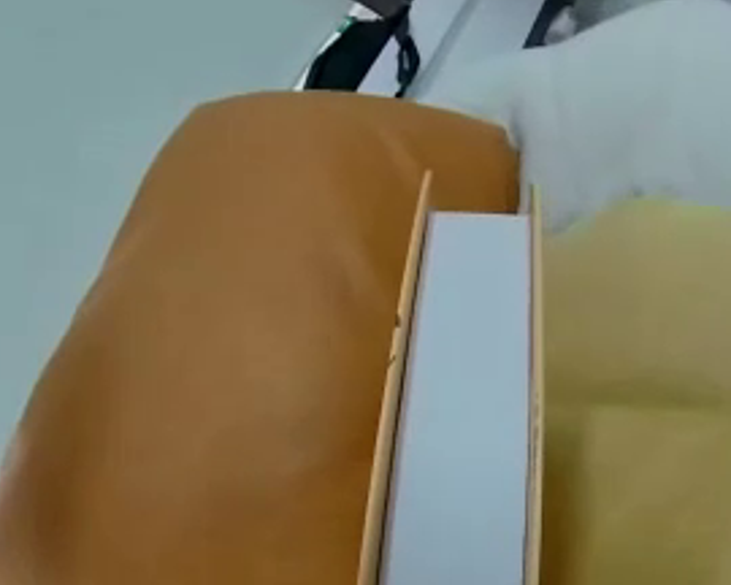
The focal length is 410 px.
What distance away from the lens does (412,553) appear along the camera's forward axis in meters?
0.066

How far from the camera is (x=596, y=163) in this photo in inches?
11.10

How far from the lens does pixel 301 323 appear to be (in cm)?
24.6

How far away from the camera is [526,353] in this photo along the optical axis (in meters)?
0.087

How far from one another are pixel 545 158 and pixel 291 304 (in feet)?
0.764

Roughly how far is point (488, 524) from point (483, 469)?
0.036 ft

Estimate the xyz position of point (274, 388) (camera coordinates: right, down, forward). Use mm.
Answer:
(-51, 51, 228)

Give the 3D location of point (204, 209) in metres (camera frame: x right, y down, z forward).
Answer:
(-0.117, -0.063, 0.313)

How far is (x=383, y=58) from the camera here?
88.7cm

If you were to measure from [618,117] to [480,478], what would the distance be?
1.005 feet

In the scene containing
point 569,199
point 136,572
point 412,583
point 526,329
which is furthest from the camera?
point 569,199

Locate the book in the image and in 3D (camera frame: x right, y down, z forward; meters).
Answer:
[448, 545], at (0.014, 0.047, 0.066)

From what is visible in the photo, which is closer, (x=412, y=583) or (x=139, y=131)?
(x=412, y=583)

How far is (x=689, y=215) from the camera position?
0.207 m

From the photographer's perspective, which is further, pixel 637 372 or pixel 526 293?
pixel 637 372

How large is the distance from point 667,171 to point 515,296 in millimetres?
220

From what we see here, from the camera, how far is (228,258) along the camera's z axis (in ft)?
0.915

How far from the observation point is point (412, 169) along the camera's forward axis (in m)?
0.316
